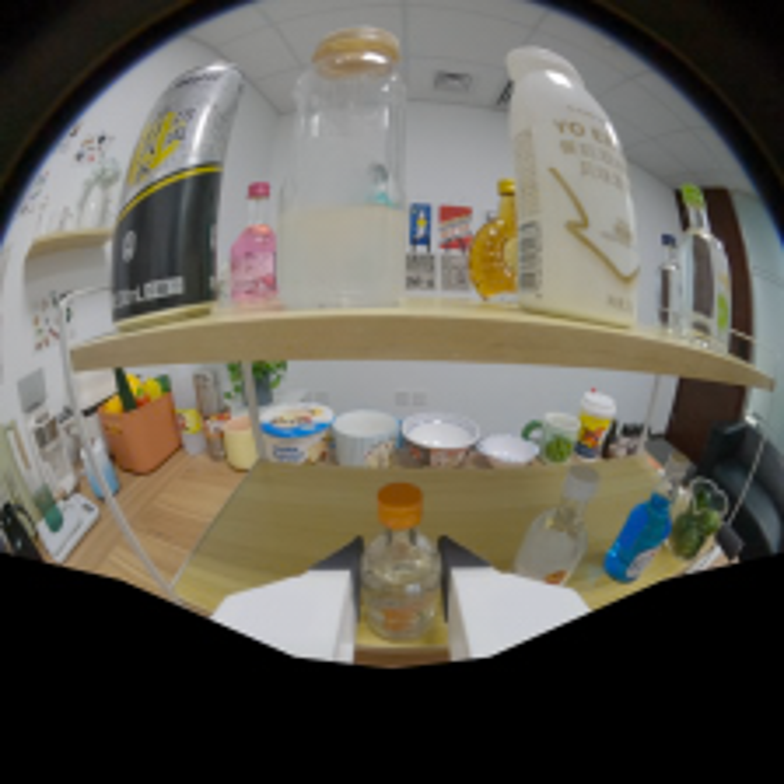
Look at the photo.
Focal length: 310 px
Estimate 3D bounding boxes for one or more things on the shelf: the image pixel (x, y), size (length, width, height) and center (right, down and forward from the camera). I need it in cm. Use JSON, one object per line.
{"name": "clear glass bottle", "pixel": [554, 544], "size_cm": [3.7, 2.1, 9.8], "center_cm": [8.5, 8.9, 13.0]}

